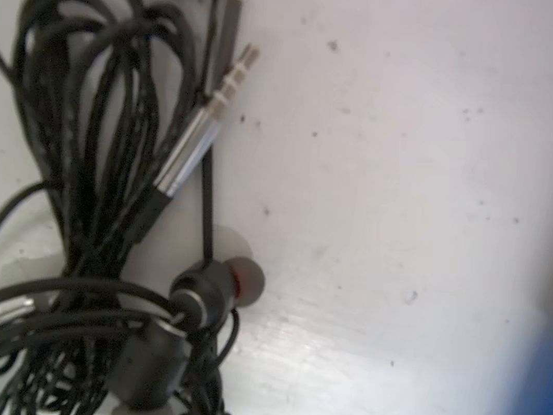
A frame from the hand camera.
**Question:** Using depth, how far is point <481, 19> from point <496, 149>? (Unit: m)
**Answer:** 0.027

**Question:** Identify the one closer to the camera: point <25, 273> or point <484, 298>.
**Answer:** point <25, 273>

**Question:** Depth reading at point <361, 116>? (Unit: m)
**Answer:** 0.081

